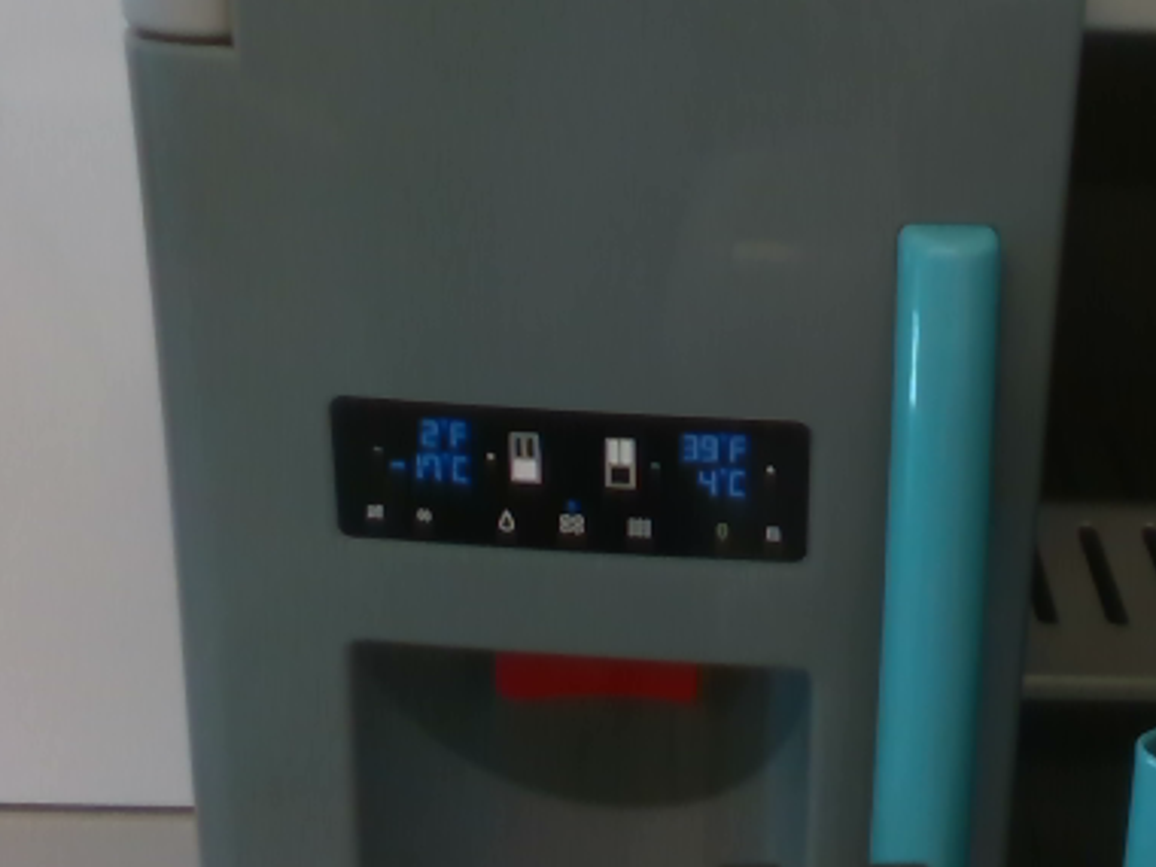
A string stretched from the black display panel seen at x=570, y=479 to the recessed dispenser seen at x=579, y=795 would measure 10 cm.
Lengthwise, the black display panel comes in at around 8 cm.
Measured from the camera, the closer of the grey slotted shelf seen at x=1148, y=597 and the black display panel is the black display panel.
